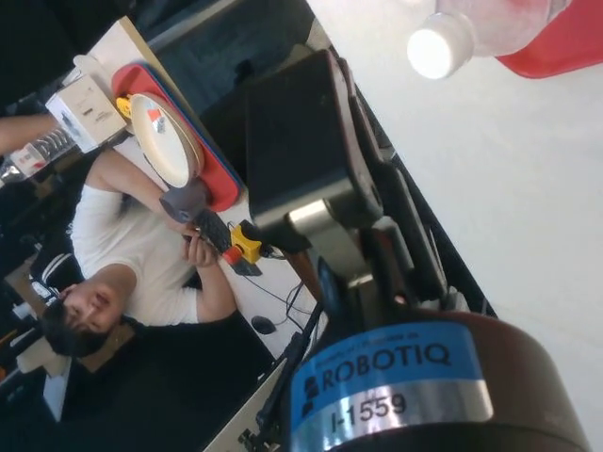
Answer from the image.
What's nearer the camera in this picture, the cap near <440, 46> or the bottle near <44, 150>?
=> the cap
How wide should I open the fingers to get around the cap near <440, 46>?
=> 1.5 inches
how far is it the cap near <440, 46> to the bottle near <44, 150>
=> 48.6 inches
